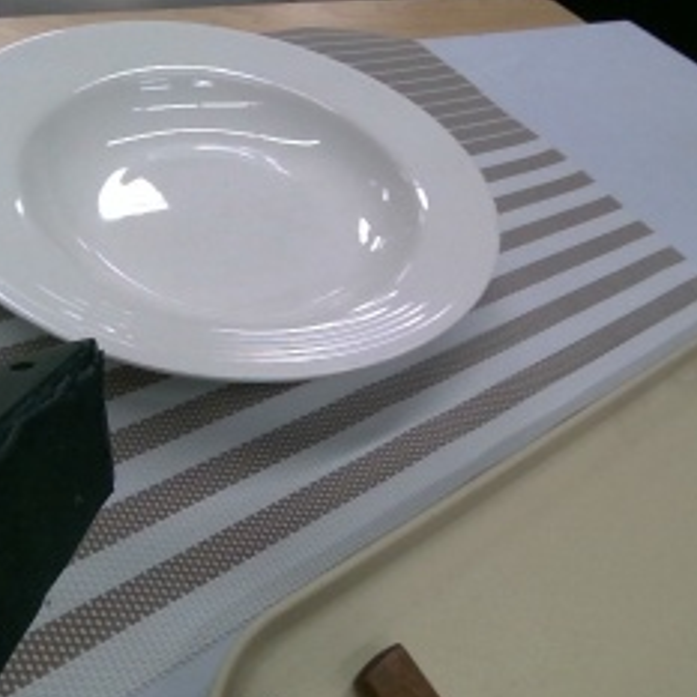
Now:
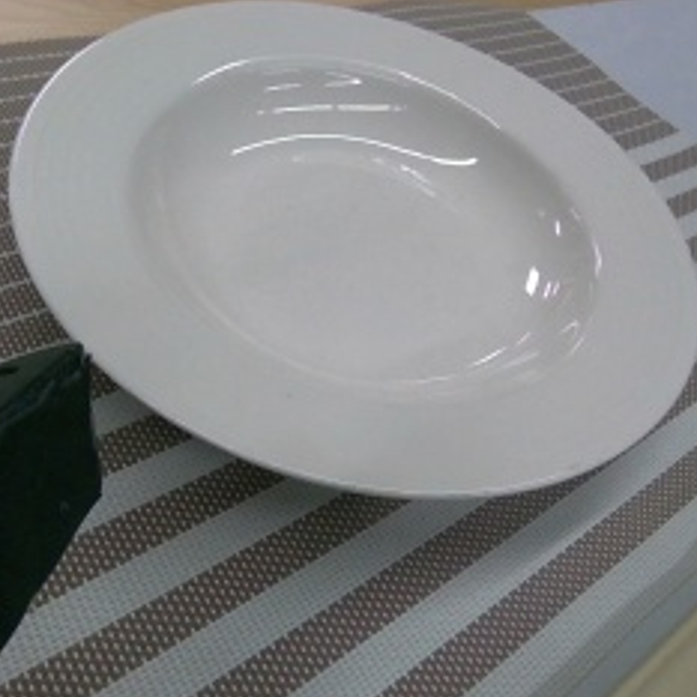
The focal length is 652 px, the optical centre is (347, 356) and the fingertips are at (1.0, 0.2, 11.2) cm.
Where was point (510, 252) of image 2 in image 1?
[349, 215]
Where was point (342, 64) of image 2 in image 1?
[208, 72]
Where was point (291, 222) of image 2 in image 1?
[156, 196]
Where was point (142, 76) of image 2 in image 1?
[29, 83]
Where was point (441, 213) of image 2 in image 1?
[292, 187]
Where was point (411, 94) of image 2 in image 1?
[266, 93]
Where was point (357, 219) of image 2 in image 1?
[214, 192]
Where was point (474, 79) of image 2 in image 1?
[328, 83]
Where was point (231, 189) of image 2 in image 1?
[110, 173]
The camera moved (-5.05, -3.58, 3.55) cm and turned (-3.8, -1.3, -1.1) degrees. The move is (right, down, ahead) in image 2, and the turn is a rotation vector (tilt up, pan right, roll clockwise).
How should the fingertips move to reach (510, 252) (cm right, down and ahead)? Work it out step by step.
Same point in image 1: (349, 215)
Lens distortion: small
Corrected for the turn = (349, 215) rotated by (3.8, 1.3, 1.1) degrees = (367, 169)
Parallax in x = 367 - 510 = -143 px
Pixels from centre = 367 - 347 = 20 px
Depth = (focal length * move right - pixels from centre * move ahead) / parallax = (652 * (-5.05) - 20 * 3.55) / (-143) = (-3292.6 - 71) / (-143) = -3363.6 / (-143) = 23.5 cm
Right of the camera = (x - centre x) * depth / focal length = (510 - 347) * 23.5 / 652 = 5.9 cm
Down from the camera = (y - centre y) * depth / focal length = (252 - 356) * 23.5 / 652 = -3.7 cm
From the fingertips = (right, down, depth) - fingertips = (5.9, -3.7, 23.5) - (1.0, 0.2, 11.2) = (4.9, -3.9, 12.3) cm
If I closed now, would that point be between the fingertips? no
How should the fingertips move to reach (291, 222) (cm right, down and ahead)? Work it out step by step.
Same point in image 1: (156, 196)
Lens distortion: small
Corrected for the turn = (156, 196) rotated by (3.8, 1.3, 1.1) degrees = (172, 147)
Parallax in x = 172 - 291 = -119 px
Pixels from centre = 172 - 347 = -175 px
Depth = (focal length * move right - pixels from centre * move ahead) / parallax = (652 * (-5.05) - (-175) * 3.55) / (-119) = (-3292.6 - (-621.25)) / (-119) = -2671.35 / (-119) = 22.4 cm
Right of the camera = (x - centre x) * depth / focal length = (291 - 347) * 22.4 / 652 = -1.9 cm
Down from the camera = (y - centre y) * depth / focal length = (222 - 356) * 22.4 / 652 = -4.6 cm
From the fingertips = (right, down, depth) - fingertips = (-1.9, -4.6, 22.4) - (1.0, 0.2, 11.2) = (-2.9, -4.8, 11.2) cm
If I closed now, would that point be between the fingertips? no
